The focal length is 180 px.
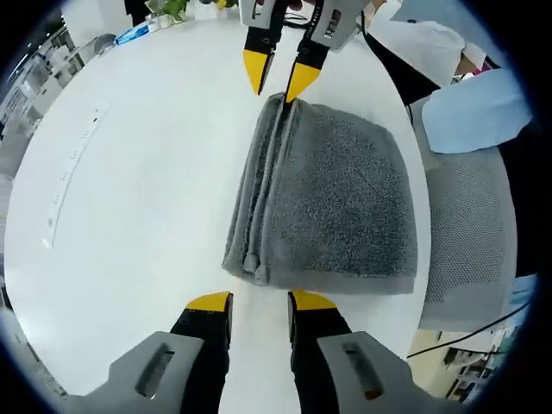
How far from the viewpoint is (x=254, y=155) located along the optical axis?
15.1 cm

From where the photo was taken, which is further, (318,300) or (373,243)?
(373,243)

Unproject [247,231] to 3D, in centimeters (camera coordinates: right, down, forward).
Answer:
(-1.8, 1.6, 13.9)

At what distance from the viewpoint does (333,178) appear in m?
0.150

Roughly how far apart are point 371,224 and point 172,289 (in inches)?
7.49

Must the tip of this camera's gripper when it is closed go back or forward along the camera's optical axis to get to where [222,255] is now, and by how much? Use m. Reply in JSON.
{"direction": "forward", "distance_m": 0.034}

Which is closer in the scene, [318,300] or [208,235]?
[318,300]

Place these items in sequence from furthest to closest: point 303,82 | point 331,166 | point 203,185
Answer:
1. point 203,185
2. point 331,166
3. point 303,82

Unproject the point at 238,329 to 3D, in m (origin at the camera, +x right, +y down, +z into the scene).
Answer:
(-0.029, 0.109, 0.141)

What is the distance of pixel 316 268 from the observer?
0.440ft

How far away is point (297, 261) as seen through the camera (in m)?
0.135

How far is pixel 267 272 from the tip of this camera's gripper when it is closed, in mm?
9

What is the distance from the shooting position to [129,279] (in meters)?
0.139

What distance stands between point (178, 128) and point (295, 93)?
0.478 feet

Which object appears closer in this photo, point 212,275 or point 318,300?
point 318,300

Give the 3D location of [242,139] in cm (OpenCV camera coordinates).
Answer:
(-3.1, -8.0, 19.2)

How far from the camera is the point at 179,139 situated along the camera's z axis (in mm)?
185

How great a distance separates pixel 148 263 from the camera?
147 millimetres

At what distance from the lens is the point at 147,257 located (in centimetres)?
14.8

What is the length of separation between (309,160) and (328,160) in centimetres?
1.8

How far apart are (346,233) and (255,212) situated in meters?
0.075

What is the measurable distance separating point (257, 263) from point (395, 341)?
218 millimetres

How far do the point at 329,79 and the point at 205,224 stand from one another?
305 mm

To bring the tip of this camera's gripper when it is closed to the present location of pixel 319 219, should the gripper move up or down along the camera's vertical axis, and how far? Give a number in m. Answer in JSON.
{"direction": "up", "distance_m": 0.043}

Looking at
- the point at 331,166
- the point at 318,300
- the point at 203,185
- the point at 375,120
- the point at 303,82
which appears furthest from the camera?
the point at 375,120

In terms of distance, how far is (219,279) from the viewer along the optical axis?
15.2 cm

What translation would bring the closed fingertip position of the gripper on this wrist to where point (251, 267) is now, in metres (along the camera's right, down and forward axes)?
(-0.011, -0.008, 0.006)
